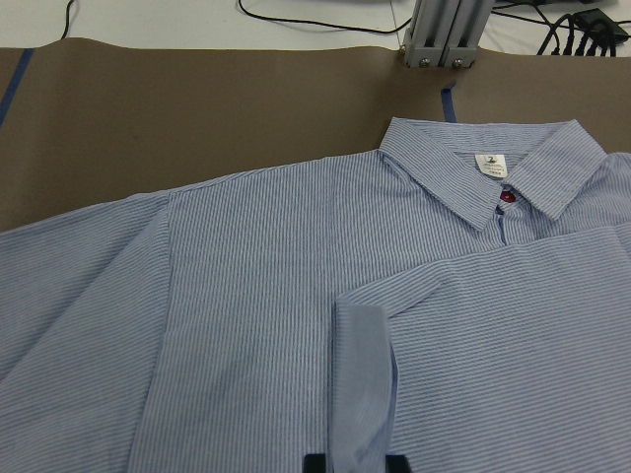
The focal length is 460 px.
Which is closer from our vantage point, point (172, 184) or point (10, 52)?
point (172, 184)

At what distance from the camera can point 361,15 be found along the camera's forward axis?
67.0 centimetres

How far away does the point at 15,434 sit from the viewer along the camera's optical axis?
262mm

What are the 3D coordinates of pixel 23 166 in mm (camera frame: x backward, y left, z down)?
(-366, 236, -56)

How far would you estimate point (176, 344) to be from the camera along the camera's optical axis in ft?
0.97

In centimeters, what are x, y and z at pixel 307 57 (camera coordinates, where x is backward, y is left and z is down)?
(-45.1, 0.9, -17.5)

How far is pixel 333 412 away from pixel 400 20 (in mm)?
589

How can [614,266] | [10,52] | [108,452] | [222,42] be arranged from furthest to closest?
1. [222,42]
2. [10,52]
3. [614,266]
4. [108,452]

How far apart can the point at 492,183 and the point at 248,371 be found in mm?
244

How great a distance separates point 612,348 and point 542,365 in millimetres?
54

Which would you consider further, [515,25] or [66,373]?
[515,25]

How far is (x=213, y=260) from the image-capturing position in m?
0.33

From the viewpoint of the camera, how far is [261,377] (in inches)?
11.22

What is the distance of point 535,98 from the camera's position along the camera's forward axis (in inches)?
17.18

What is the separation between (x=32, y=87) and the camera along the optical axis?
413 millimetres

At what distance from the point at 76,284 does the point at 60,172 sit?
107mm

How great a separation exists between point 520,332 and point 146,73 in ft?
1.27

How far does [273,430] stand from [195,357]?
0.07 metres

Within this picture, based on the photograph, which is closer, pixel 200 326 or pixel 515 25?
pixel 200 326

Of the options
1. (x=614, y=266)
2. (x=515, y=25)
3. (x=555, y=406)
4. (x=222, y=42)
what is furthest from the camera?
(x=515, y=25)

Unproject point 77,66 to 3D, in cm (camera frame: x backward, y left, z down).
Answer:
(-42.8, 22.5, -15.9)

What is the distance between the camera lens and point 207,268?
32.4 cm

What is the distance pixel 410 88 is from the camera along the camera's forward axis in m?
0.43
